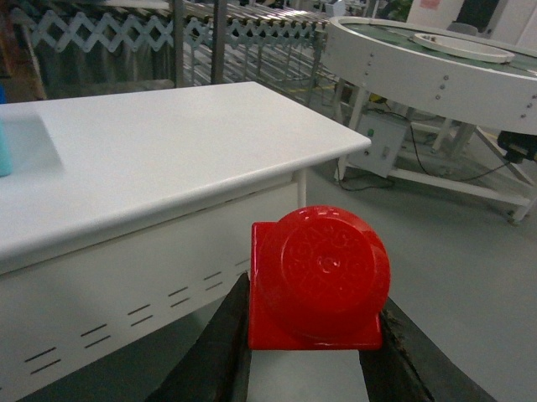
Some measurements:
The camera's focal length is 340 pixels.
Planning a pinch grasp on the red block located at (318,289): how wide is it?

3.2 centimeters, roughly.

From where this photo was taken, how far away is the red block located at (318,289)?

6.8 centimeters.

